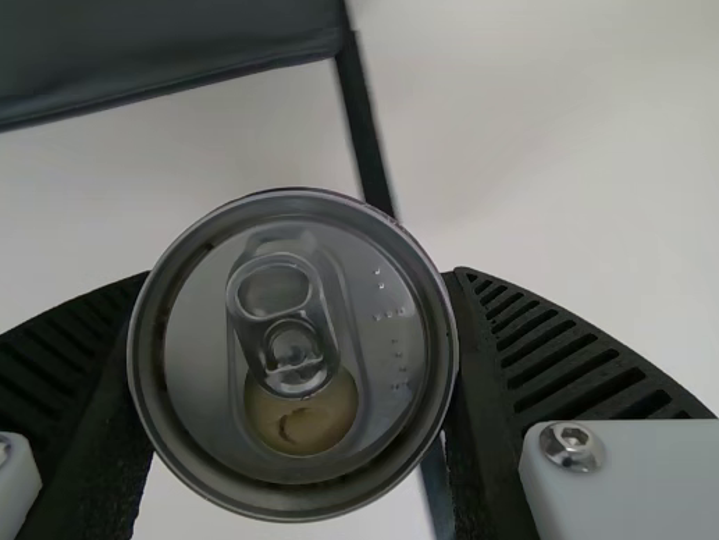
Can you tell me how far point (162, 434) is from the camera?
0.09 metres

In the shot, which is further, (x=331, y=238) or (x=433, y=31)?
(x=433, y=31)

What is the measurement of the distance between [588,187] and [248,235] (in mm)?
276

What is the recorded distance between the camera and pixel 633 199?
0.32 m

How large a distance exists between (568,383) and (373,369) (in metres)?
0.03

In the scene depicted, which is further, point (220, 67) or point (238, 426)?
point (220, 67)

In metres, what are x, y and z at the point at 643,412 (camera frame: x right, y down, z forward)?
(0.040, 0.020, 0.078)

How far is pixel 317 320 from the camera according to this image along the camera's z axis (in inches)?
3.40

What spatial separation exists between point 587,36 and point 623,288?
153 mm

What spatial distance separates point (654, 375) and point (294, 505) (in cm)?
5.8

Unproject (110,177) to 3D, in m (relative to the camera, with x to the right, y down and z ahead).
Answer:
(-0.154, -0.057, 0.331)

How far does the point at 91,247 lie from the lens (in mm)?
328

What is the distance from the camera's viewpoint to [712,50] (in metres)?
0.32

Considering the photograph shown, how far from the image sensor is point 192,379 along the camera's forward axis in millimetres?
91

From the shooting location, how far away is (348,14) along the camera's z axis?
1.098ft

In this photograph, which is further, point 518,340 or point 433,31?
point 433,31

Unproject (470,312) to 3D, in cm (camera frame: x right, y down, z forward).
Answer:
(2.0, 0.8, 10.1)

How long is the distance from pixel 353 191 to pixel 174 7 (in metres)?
0.14

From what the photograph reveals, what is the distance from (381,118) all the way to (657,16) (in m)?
0.18

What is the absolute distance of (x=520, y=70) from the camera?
1.071ft

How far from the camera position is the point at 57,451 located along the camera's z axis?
0.237ft
